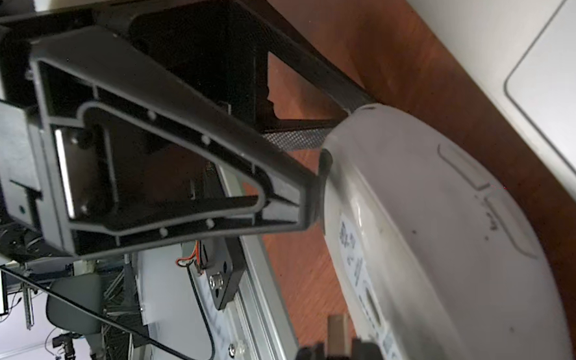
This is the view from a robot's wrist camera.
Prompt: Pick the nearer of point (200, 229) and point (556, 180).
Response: point (556, 180)

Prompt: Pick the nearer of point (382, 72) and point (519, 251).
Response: point (519, 251)

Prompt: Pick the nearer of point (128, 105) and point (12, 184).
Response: point (128, 105)

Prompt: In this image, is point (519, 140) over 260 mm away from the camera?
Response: no

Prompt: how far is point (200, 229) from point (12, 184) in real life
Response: about 72 mm

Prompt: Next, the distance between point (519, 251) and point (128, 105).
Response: about 118 mm

